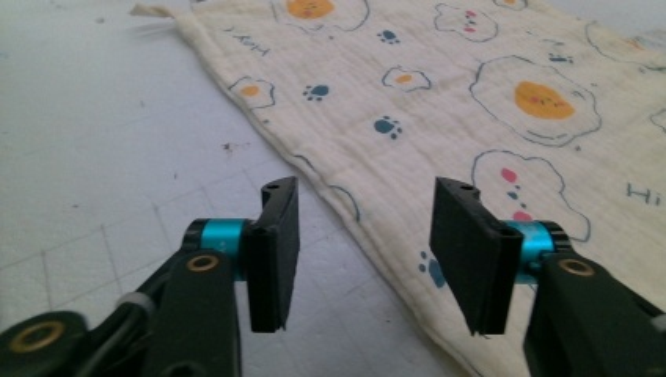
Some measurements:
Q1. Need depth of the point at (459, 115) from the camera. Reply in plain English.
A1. I'd say 196mm.

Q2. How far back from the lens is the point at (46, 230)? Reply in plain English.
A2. It's roughly 130mm from the lens.

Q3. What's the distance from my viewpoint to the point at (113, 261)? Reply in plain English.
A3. That's 125mm.

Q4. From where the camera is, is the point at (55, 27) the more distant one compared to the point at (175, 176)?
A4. Yes

